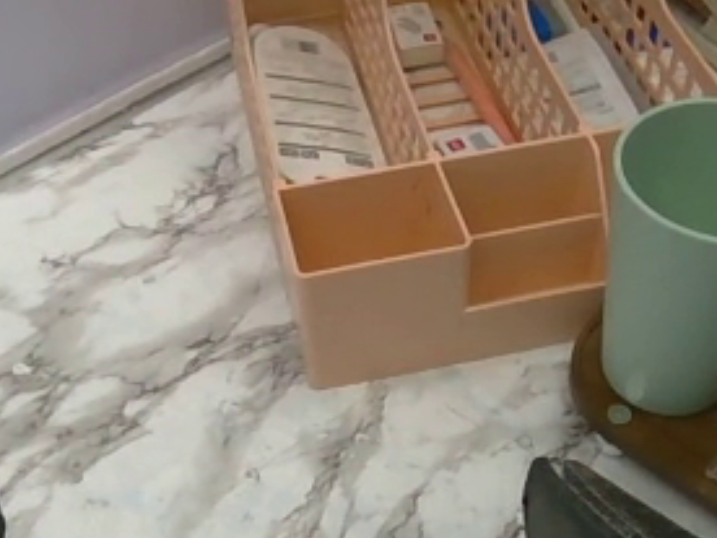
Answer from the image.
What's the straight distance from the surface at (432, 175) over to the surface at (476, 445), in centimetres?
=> 13.7 centimetres or so.
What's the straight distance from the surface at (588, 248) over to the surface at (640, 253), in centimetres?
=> 12.9 centimetres or so.
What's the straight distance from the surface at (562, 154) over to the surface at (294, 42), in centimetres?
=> 24.4 centimetres or so.
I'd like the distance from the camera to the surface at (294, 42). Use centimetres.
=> Roughly 70.4 centimetres from the viewpoint.
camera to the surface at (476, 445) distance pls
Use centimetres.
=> 50.5 centimetres.
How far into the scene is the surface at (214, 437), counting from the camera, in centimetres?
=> It's roughly 51.4 centimetres from the lens.
